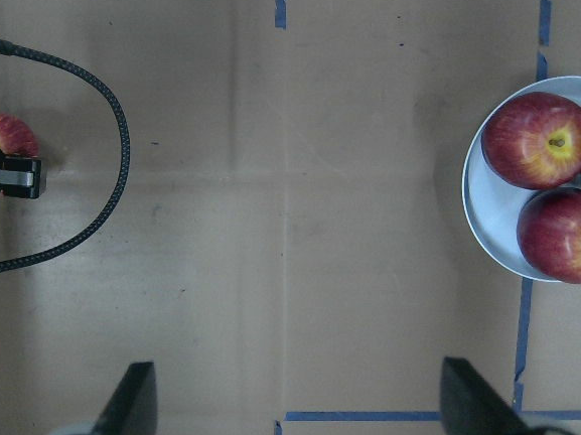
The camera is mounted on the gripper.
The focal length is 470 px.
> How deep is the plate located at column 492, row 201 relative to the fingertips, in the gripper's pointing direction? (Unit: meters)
0.273 meters forward.
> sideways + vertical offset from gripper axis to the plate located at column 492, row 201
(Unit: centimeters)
Move the gripper 19.7 centimeters right and 3.2 centimeters up.
